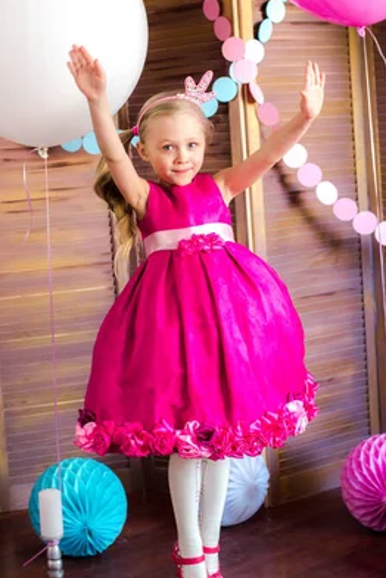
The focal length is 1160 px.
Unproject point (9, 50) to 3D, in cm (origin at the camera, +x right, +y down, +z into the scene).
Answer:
(-36, -47, 228)

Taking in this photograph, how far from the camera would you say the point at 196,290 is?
233 centimetres

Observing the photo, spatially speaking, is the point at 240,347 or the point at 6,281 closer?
the point at 240,347

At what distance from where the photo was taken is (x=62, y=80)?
2.31 metres

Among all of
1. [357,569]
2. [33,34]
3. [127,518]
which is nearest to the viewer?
[33,34]

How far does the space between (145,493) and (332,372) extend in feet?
2.12

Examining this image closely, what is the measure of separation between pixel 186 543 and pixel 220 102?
1.26 m

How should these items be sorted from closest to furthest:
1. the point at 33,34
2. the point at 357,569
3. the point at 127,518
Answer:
the point at 33,34
the point at 357,569
the point at 127,518

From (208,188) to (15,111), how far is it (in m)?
0.44

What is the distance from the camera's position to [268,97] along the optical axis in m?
3.13

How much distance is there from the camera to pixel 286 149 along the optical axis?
2466 millimetres

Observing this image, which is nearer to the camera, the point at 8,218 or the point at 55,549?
the point at 55,549

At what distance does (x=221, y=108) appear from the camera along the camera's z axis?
3117 millimetres

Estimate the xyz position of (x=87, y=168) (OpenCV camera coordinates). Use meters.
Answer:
(-0.30, -0.35, 3.31)

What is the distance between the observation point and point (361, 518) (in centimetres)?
292

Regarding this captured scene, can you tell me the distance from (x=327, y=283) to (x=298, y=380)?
91 cm

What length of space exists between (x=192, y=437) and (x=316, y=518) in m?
0.97

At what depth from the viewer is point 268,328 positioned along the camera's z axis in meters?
2.35

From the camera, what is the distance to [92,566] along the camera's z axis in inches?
111

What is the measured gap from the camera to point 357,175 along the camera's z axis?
331 centimetres

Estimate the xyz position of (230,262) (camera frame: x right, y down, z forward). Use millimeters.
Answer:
(77, -54, 2379)

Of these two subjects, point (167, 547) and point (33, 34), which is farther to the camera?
point (167, 547)

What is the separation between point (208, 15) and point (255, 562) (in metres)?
1.42
